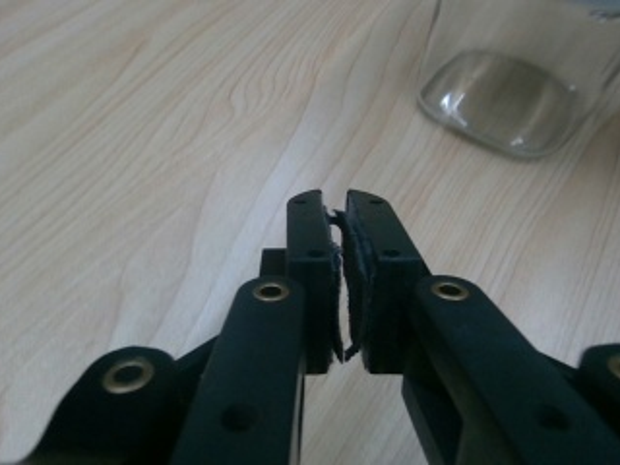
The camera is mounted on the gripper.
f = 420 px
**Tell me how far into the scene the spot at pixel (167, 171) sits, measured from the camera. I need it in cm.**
Looks like 18 cm.

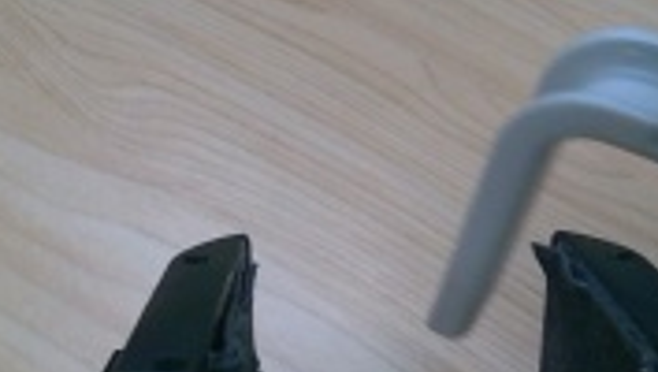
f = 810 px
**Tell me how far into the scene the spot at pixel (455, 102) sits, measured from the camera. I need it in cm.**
Looks like 26 cm.

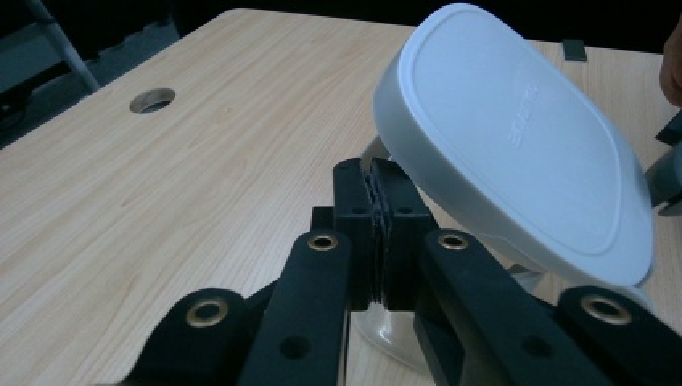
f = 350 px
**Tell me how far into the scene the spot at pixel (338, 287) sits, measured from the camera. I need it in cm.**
Looks like 6 cm.

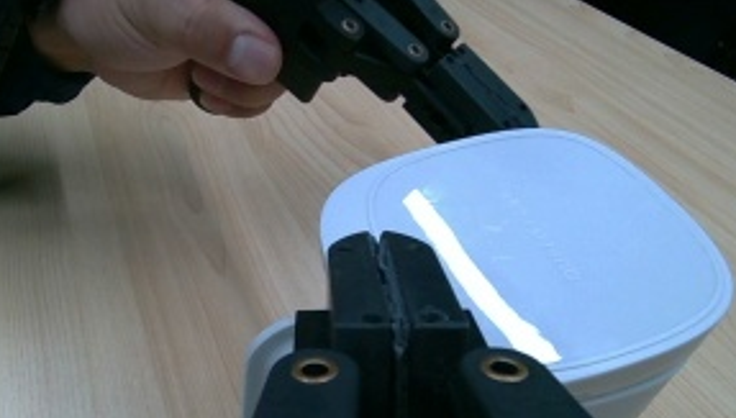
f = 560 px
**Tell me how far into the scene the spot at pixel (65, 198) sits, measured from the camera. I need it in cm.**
Looks like 30 cm.

